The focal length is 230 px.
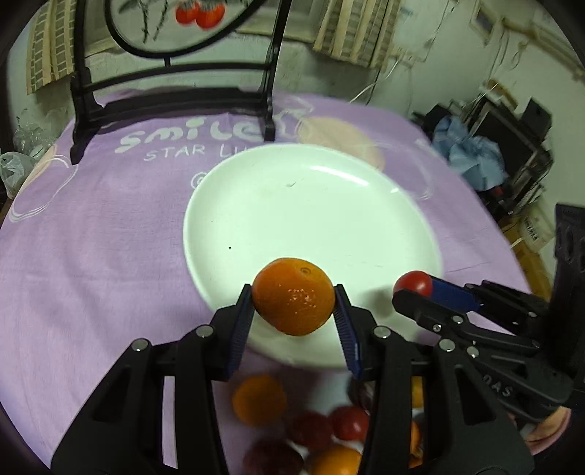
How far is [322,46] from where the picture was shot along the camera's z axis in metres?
0.647

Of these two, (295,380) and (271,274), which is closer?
(271,274)

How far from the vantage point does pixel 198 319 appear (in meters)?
0.156

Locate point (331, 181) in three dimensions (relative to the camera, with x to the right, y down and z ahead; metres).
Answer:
(0.050, -0.065, 0.279)

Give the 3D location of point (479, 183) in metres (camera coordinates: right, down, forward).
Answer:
(0.817, -0.210, 0.712)

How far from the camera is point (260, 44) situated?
0.680 m

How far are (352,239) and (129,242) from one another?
0.230m

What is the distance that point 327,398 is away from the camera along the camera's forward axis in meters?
0.137

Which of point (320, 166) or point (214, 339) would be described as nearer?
point (214, 339)

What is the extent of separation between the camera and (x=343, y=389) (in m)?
0.143

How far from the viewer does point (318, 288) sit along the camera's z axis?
111 mm

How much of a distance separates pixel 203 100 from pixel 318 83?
79.5cm

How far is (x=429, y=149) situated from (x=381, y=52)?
577mm

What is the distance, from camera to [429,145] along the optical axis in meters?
0.465

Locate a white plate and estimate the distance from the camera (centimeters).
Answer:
(311, 205), 25.4 centimeters

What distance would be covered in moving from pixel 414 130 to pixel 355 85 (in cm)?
61.9

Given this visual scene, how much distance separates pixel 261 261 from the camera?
197 mm

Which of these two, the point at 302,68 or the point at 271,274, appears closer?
the point at 271,274
